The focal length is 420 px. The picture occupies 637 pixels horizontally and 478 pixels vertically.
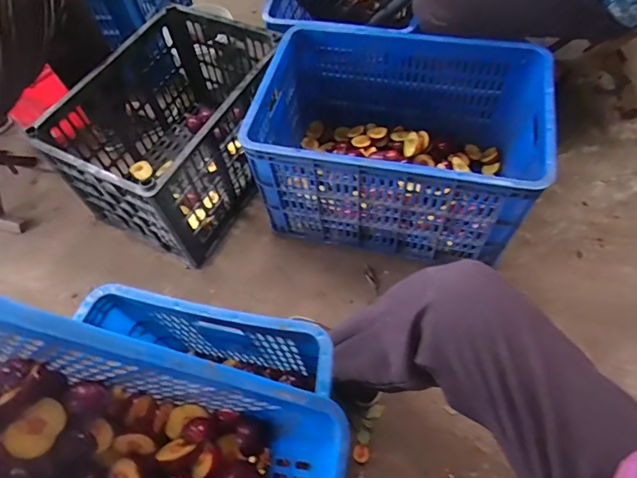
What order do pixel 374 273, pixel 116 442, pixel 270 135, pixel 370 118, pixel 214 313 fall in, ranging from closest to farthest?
pixel 116 442 → pixel 214 313 → pixel 270 135 → pixel 374 273 → pixel 370 118

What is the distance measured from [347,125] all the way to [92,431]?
88.8cm

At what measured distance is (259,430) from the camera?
54.1 cm

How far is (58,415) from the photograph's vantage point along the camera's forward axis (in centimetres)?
48.3

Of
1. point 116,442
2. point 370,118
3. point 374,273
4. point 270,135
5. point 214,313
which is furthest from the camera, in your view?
point 370,118

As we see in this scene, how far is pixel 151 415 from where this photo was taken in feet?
1.79

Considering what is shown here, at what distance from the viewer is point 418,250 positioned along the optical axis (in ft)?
3.06

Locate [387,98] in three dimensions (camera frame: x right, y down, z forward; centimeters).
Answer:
(17.0, -34.5, 104.0)

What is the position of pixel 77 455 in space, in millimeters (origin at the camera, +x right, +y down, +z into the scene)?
(-280, 251, 490)

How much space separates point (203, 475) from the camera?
514mm

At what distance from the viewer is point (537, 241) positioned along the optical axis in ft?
3.10

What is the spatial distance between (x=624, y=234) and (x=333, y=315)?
26.37 inches

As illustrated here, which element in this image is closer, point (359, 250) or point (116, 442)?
point (116, 442)

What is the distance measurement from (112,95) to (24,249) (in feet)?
1.42

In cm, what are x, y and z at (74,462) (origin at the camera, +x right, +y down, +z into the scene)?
(-28.3, 25.8, 48.9)

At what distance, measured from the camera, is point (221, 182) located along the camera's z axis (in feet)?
3.16

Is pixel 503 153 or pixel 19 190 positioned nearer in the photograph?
pixel 503 153

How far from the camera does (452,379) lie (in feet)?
1.49

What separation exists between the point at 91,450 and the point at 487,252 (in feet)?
2.45

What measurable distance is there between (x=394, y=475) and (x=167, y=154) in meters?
0.91

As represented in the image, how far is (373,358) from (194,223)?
0.51 m

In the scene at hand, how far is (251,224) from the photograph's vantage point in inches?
41.03

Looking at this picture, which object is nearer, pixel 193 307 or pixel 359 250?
pixel 193 307
